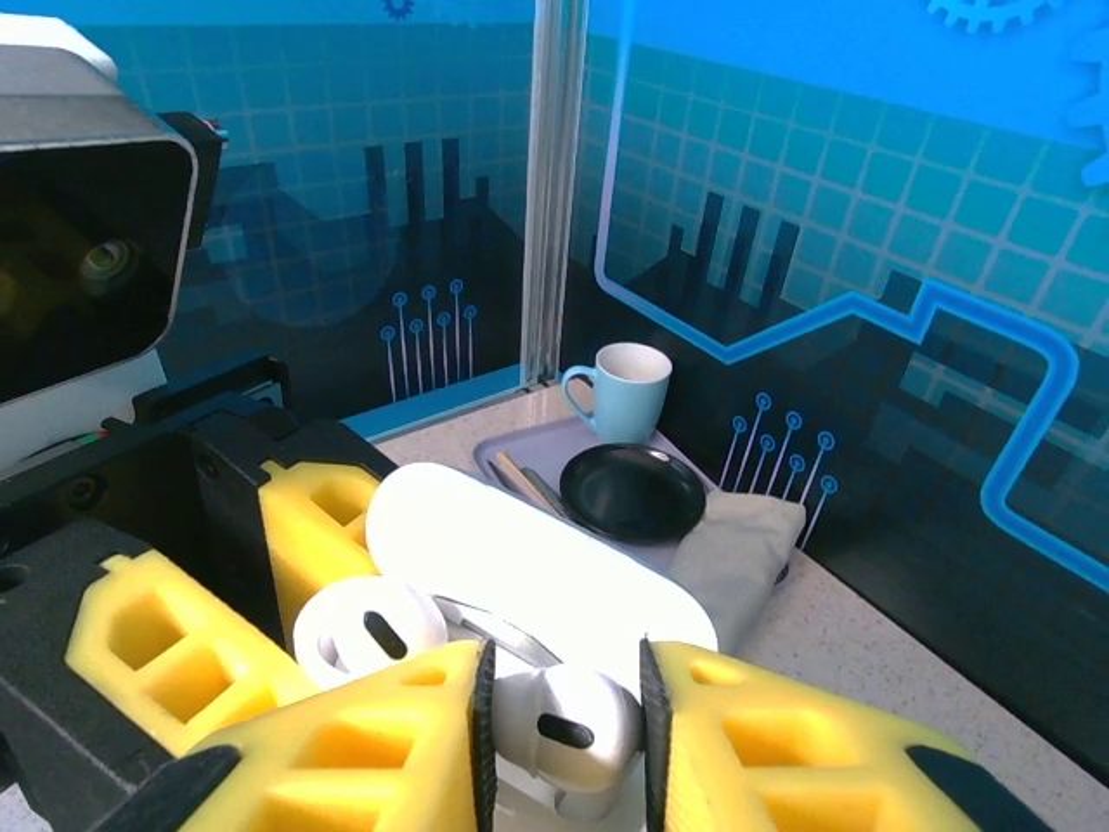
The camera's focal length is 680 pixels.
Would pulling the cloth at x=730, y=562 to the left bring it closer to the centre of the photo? yes
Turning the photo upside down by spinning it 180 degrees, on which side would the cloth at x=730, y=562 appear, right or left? left
